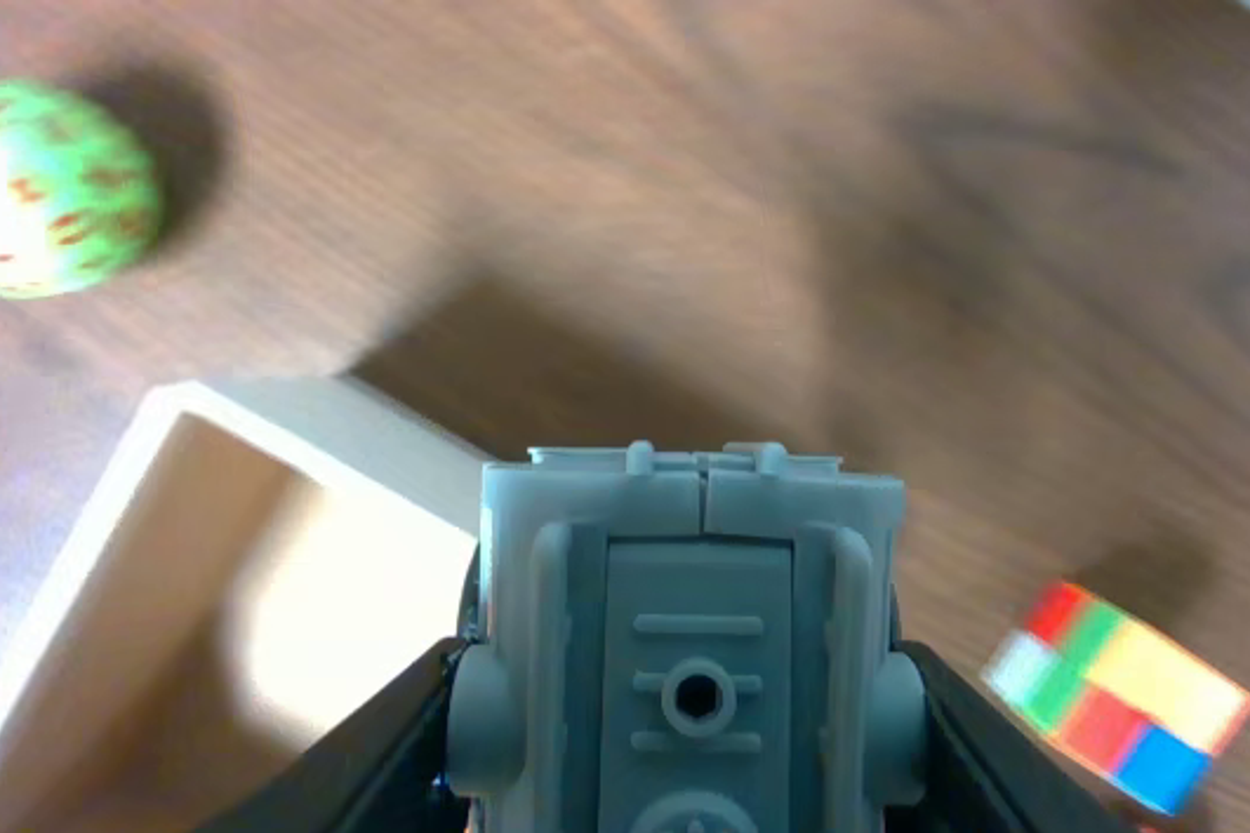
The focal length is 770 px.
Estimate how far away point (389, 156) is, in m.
0.28
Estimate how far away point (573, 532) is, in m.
0.08
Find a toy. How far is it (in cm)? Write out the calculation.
Position in the image: (50, 198)
Opposite edges: (45, 88), (45, 295)
Span in the image = 295 − 88 = 207 px
Actual span ≈ 6.2 cm
Depth = focal length × actual span / span in the image = 770 × 6.2 / 207 = 23.1 cm
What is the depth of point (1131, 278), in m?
0.30
